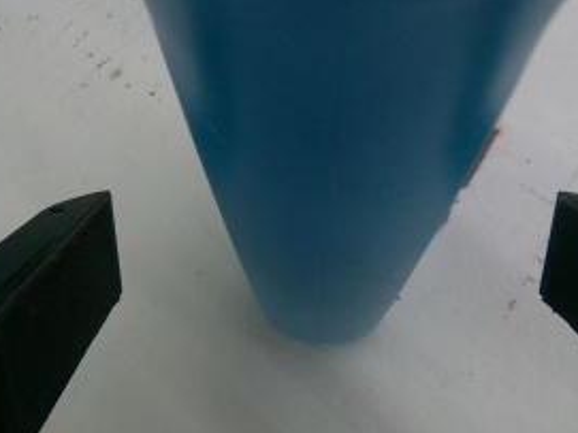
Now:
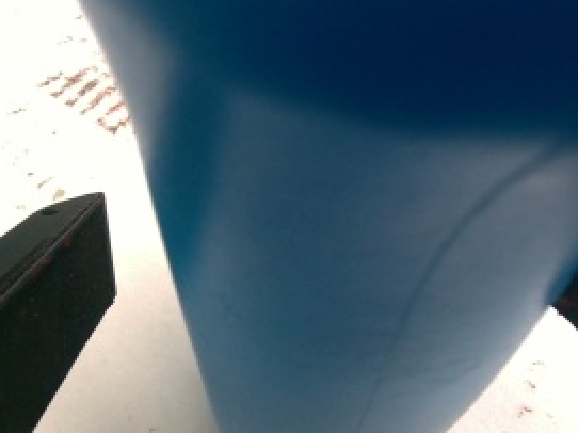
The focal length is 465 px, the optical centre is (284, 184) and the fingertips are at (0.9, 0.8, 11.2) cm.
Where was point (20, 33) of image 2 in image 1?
out of view
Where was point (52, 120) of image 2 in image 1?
[107, 3]
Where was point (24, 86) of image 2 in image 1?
out of view
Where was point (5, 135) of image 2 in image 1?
[66, 17]
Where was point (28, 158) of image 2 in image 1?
[88, 40]
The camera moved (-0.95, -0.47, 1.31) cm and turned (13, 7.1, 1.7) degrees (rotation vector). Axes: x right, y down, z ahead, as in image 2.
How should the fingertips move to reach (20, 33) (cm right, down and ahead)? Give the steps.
In image 1: out of view, so can't triangulate
Depth by eye: about 27.6 cm
Right of the camera: about -15.8 cm
Down from the camera: about -9.1 cm
From the fingertips = (right, down, depth) - fingertips = (-15.8, -9.1, 27.6) - (0.9, 0.8, 11.2) = (-16.7, -9.9, 16.4) cm
Between the fingers? no
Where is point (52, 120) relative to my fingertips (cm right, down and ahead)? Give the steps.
In image 1: (107, 3)
Lens distortion: small
Without the rotation = (107, 3) rotated by (-13, -7.1, -1.7) degrees = (46, 116)
Disparity in x = 46 - 52 = -6 px, too small to triangulate
Depth by eye: about 23.0 cm
Right of the camera = (x - centre x) * depth / focal length = (52 - 284) * 23.0 / 465 = -11.5 cm
Down from the camera = (y - centre y) * depth / focal length = (120 - 184) * 23.0 / 465 = -3.2 cm
From the fingertips = (right, down, depth) - fingertips = (-11.5, -3.2, 23.0) - (0.9, 0.8, 11.2) = (-12.4, -4.0, 11.8) cm
Between the fingers? no
